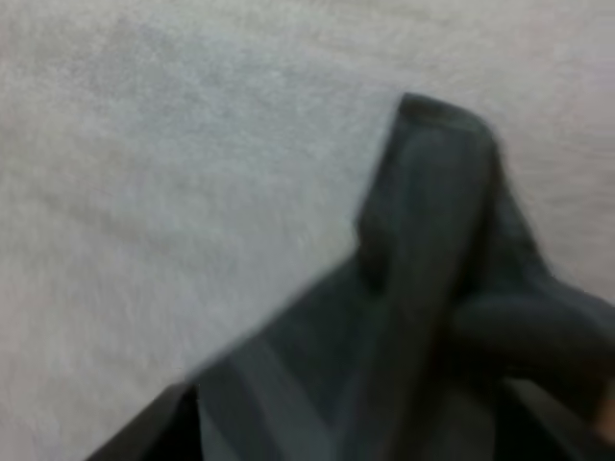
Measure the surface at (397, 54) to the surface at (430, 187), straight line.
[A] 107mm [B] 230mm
A
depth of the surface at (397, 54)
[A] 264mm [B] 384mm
B
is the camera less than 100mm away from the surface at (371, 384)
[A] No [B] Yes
A
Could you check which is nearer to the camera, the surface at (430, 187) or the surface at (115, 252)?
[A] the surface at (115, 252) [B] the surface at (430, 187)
B
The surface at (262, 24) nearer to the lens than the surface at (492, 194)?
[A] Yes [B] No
B
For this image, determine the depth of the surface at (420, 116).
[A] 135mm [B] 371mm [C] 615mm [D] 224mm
B
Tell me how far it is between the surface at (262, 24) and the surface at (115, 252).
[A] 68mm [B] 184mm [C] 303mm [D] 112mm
B
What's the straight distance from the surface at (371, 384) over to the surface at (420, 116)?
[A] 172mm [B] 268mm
A
